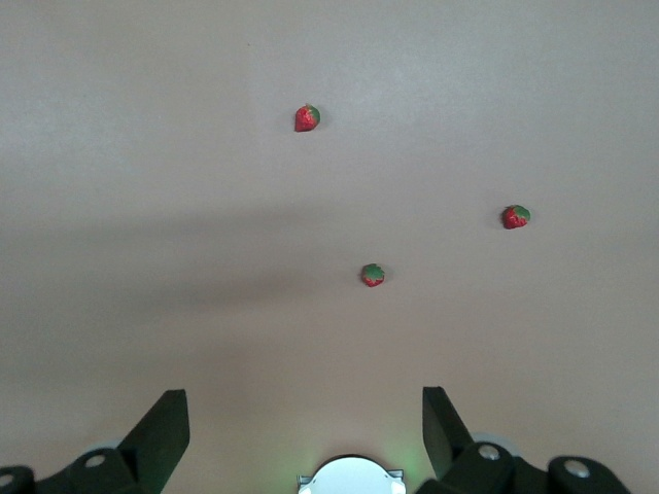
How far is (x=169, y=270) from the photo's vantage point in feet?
2.011

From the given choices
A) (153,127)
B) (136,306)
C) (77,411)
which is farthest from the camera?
(77,411)

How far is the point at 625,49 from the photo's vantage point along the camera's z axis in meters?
0.523

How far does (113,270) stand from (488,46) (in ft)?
2.066

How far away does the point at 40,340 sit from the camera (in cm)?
64.6

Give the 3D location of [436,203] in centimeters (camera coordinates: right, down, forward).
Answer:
(15.2, -6.6, 58.3)

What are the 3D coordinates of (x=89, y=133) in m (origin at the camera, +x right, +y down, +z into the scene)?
(-0.343, -0.163, 0.558)

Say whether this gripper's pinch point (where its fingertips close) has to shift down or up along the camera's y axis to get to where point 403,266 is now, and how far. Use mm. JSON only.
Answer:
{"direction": "up", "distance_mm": 33}

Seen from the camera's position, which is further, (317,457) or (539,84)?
(317,457)

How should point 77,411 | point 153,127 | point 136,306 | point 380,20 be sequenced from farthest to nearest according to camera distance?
1. point 77,411
2. point 136,306
3. point 153,127
4. point 380,20

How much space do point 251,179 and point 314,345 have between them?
28.0 centimetres

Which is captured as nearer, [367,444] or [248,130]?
[248,130]

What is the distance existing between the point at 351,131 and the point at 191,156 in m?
0.231

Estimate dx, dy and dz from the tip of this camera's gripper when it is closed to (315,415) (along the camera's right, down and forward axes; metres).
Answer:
(-0.018, 0.227, 0.519)

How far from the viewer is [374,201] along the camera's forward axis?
582 mm

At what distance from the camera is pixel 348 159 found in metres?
0.566

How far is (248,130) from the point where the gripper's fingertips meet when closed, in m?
0.464

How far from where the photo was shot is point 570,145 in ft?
1.833

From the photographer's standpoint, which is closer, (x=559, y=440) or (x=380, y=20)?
(x=380, y=20)

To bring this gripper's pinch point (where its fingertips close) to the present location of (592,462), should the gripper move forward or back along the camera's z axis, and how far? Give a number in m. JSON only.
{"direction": "back", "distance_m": 0.068}

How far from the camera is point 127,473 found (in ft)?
0.325

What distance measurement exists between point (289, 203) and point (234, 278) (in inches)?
5.79

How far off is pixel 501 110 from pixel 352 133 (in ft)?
0.682

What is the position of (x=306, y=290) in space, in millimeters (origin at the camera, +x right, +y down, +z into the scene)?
(-40, 65, 621)

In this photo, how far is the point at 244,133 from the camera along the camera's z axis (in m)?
0.557

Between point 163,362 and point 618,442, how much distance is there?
31.44 inches

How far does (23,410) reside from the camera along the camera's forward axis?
683mm
